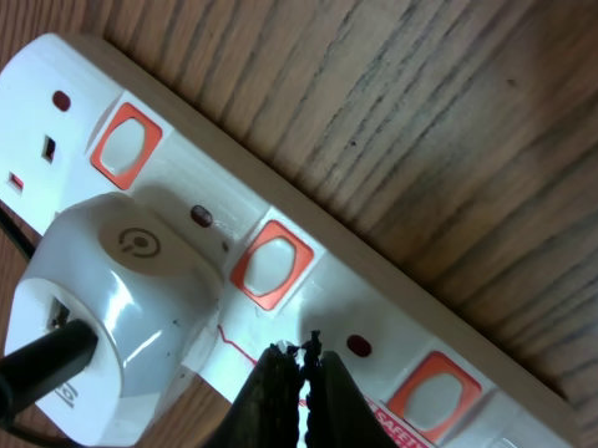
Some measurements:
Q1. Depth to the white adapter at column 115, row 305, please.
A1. Estimated at 8.7 cm.

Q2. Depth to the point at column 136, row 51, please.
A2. Estimated at 13.2 cm.

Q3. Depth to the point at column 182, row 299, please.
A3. Estimated at 9.1 cm.

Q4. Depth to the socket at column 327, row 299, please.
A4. Estimated at 10.7 cm.

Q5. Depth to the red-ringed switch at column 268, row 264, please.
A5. Estimated at 11.0 cm.

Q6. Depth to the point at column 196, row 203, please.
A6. Estimated at 11.2 cm.

